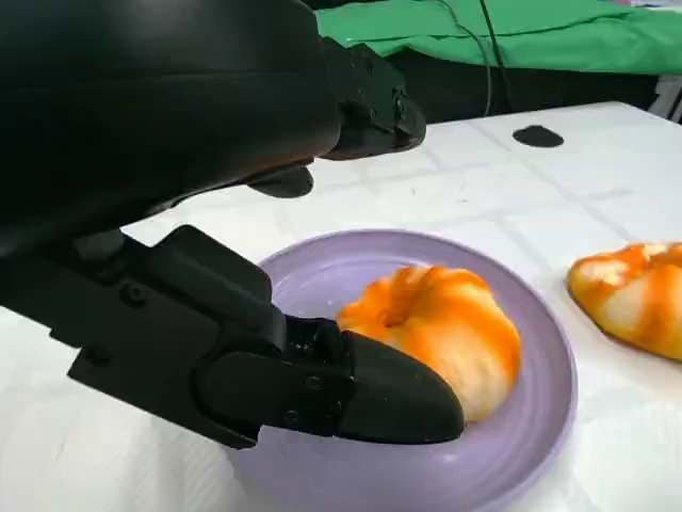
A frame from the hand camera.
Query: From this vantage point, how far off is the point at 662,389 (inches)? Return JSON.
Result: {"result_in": 9.1}
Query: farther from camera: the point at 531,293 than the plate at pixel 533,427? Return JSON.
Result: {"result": true}
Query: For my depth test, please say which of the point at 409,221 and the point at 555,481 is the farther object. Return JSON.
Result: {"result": "point at 409,221"}
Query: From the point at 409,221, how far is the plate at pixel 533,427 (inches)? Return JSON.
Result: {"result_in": 8.0}
